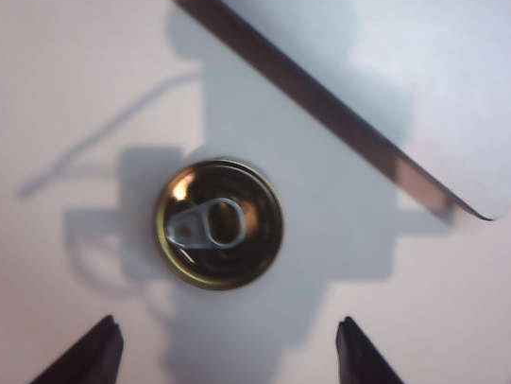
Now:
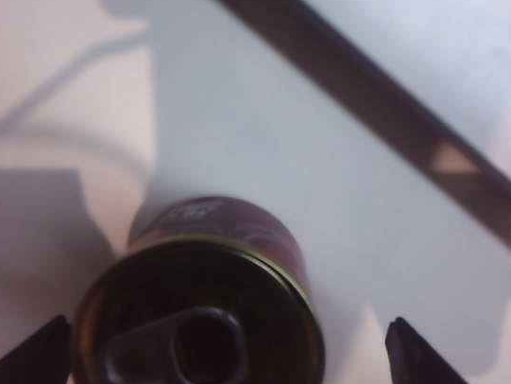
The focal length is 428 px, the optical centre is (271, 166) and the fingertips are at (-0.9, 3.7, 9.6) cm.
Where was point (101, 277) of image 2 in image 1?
[168, 182]
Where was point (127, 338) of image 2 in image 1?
[182, 216]
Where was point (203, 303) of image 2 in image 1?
[222, 196]
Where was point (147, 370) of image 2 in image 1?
[192, 234]
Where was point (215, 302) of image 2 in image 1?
[228, 197]
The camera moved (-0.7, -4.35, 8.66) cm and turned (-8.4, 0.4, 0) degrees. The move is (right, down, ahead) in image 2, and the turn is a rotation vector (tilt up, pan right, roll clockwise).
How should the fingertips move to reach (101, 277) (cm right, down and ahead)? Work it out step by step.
Same point in image 1: (168, 182)
Lens distortion: small
Corrected for the turn = (168, 182) rotated by (8.4, -0.4, 0) degrees = (164, 119)
Parallax in y = 119 - 277 = -158 px
Pixels from centre = 119 - 166 = -47 px
Depth = (focal length · move down - pixels from centre · move ahead) / parallax = (428 · (-4.35) - (-47) · 8.66) / (-158) = (-1861.8 - (-407.02)) / (-158) = -1454.78 / (-158) = 9.2 cm
Right of the camera = (x - centre x) · depth / focal length = (101 - 271) · 9.2 / 428 = -3.7 cm
Down from the camera = (y - centre y) · depth / focal length = (277 - 166) · 9.2 / 428 = 2.4 cm
From the fingertips = (right, down, depth) - fingertips = (-3.7, 2.4, 9.2) - (-0.9, 3.7, 9.6) = (-2.8, -1.3, -0.4) cm
Between the fingers? maybe
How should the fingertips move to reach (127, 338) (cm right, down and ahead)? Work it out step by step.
Same point in image 1: (182, 216)
Lens distortion: small
Corrected for the turn = (182, 216) rotated by (8.4, -0.4, 0) degrees = (179, 153)
Parallax in y = 153 - 338 = -185 px
Pixels from centre = 153 - 166 = -13 px
Depth = (focal length · move down - pixels from centre · move ahead) / parallax = (428 · (-4.35) - (-13) · 8.66) / (-185) = (-1861.8 - (-112.58)) / (-185) = -1749.22 / (-185) = 9.5 cm
Right of the camera = (x - centre x) · depth / focal length = (127 - 271) · 9.5 / 428 = -3.2 cm
Down from the camera = (y - centre y) · depth / focal length = (338 - 166) · 9.5 / 428 = 3.8 cm
From the fingertips = (right, down, depth) - fingertips = (-3.2, 3.8, 9.5) - (-0.9, 3.7, 9.6) = (-2.3, 0.1, -0.1) cm
Between the fingers? maybe
